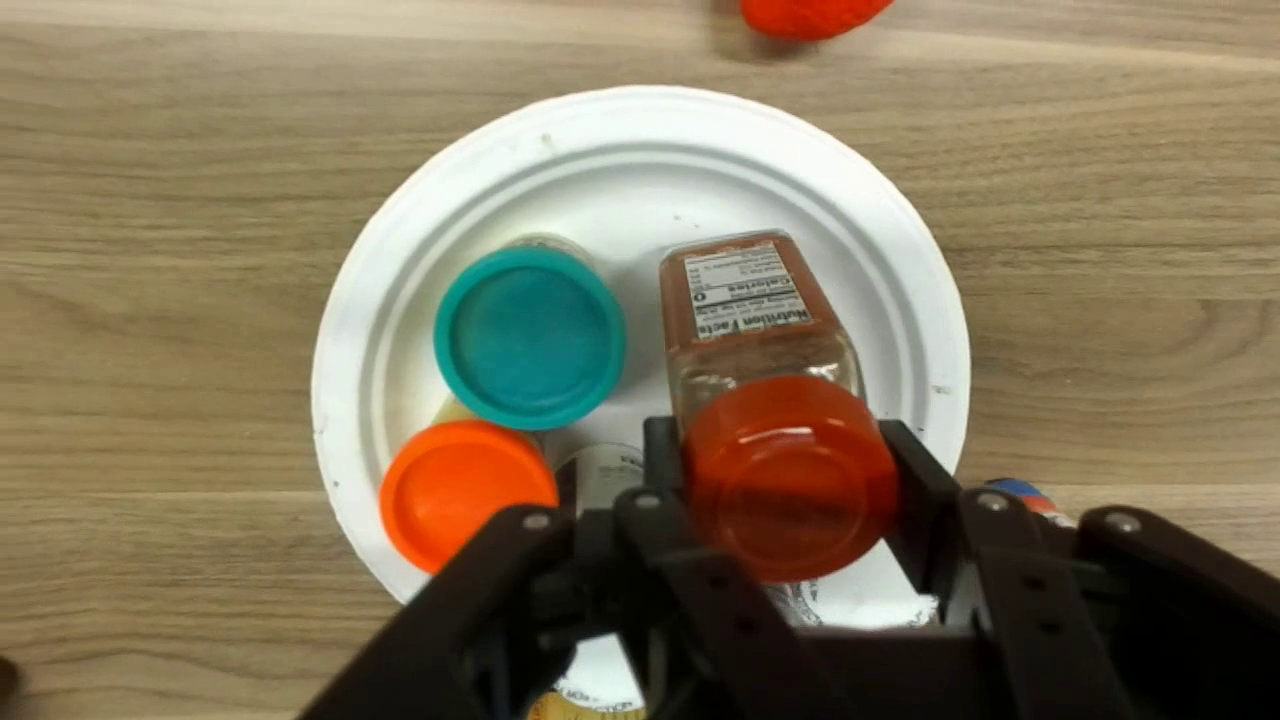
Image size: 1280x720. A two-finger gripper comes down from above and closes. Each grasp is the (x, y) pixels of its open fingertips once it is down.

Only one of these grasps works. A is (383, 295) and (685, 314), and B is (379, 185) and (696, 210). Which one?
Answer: A

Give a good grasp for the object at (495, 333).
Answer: [[414, 286], [653, 336]]

